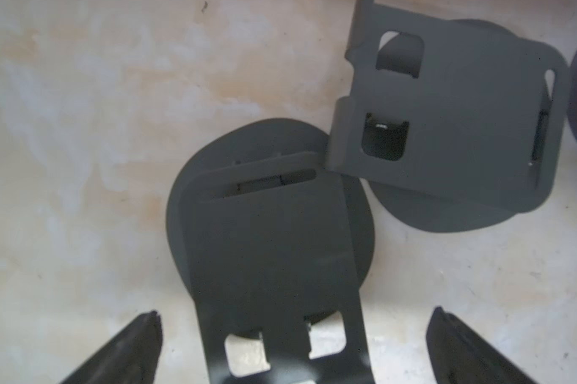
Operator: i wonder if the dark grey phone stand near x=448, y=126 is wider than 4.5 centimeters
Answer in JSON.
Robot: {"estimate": true}
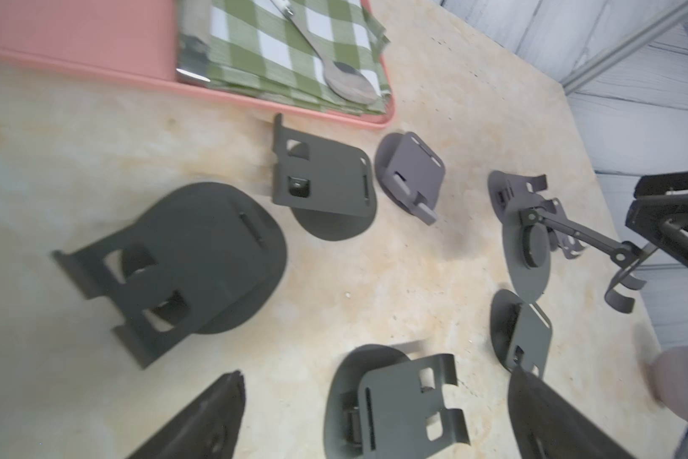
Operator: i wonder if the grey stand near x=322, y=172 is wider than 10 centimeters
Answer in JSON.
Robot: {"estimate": false}
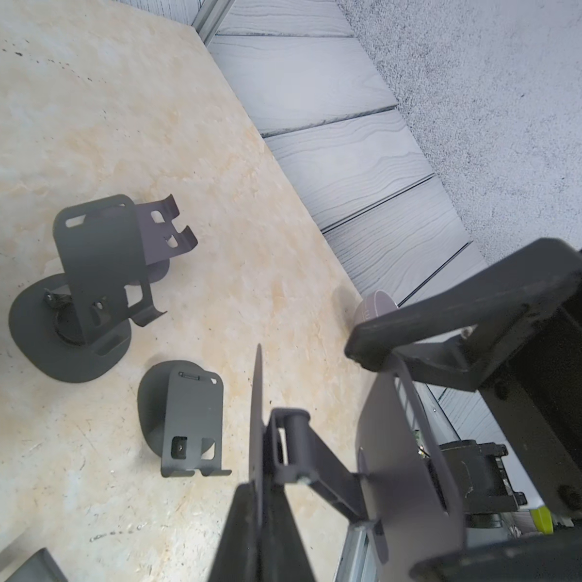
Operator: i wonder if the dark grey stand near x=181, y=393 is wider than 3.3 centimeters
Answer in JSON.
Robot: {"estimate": true}
